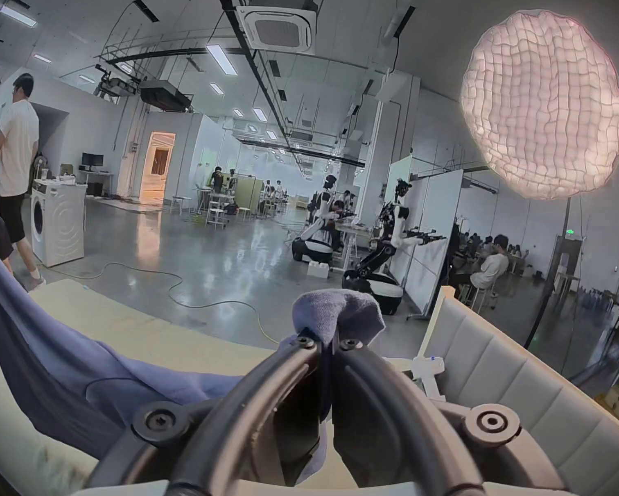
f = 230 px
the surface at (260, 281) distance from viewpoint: 2.90 m
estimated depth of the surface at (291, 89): 6.40 m
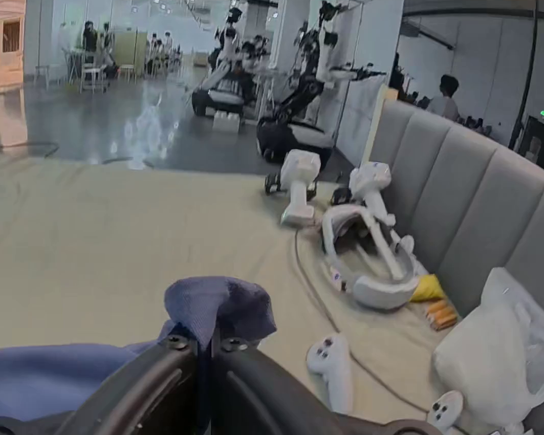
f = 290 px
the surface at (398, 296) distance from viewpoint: 0.54 m
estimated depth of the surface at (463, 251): 0.60 m
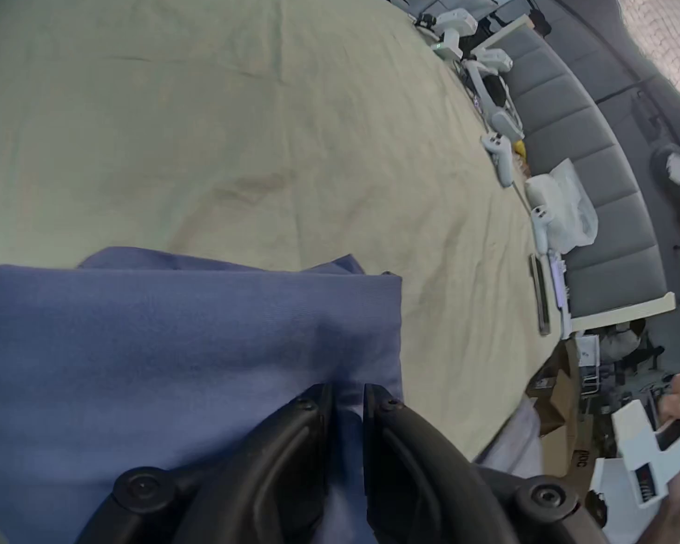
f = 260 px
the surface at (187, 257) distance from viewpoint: 0.12 m
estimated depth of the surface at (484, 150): 0.45 m
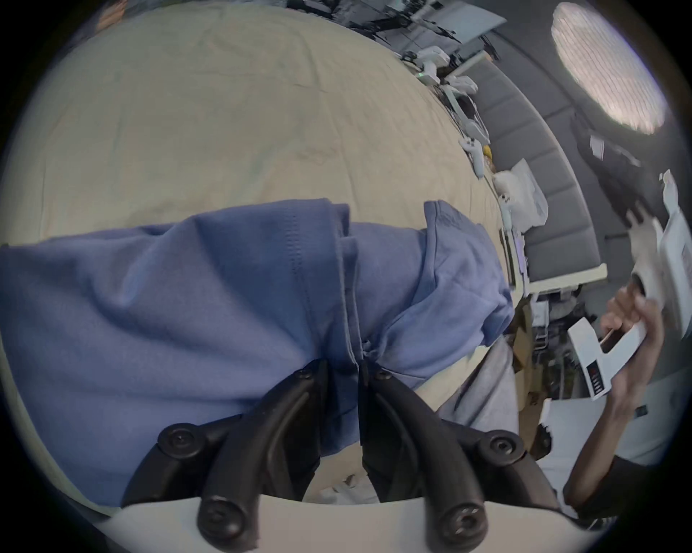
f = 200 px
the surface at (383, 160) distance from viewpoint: 0.19 m
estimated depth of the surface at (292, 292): 0.10 m
